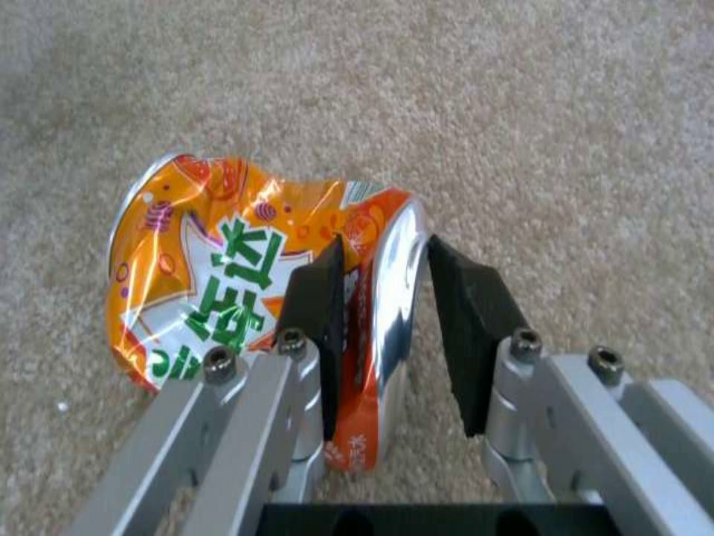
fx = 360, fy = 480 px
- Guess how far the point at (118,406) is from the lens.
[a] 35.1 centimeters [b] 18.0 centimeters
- [b] 18.0 centimeters
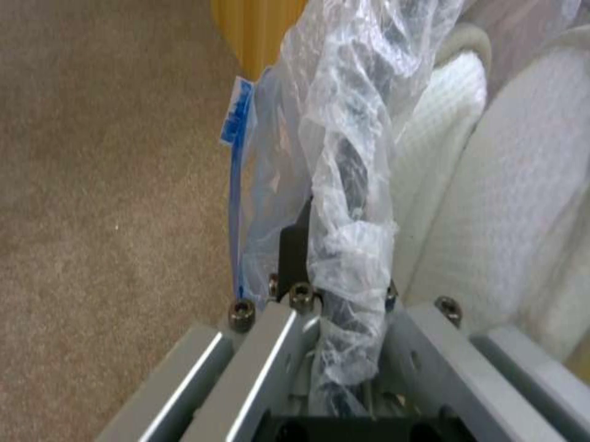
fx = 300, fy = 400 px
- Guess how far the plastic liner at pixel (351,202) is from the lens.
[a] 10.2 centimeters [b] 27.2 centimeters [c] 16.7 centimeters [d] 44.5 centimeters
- [a] 10.2 centimeters
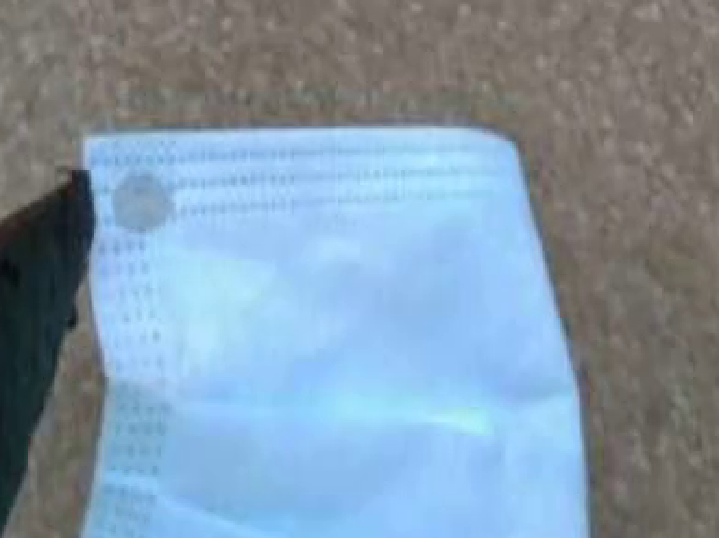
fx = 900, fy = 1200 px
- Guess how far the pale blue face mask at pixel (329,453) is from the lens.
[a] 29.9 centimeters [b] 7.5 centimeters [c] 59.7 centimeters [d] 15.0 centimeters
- [d] 15.0 centimeters
